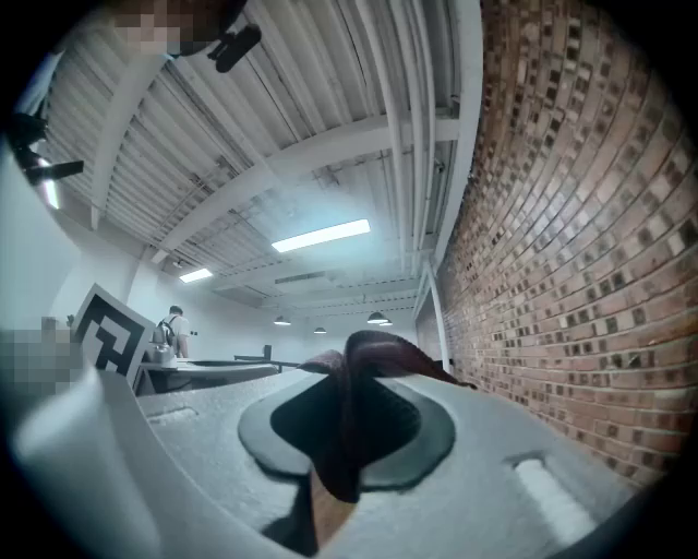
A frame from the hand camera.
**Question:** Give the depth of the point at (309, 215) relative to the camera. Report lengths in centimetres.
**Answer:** 226.7

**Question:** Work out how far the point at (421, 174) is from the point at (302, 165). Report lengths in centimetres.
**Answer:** 106.1

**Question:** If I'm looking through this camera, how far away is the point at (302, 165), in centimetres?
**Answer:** 124.1

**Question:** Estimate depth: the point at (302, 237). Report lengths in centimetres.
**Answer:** 178.2

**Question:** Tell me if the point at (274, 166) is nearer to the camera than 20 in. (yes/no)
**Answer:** No.

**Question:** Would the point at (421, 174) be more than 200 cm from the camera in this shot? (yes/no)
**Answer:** No.

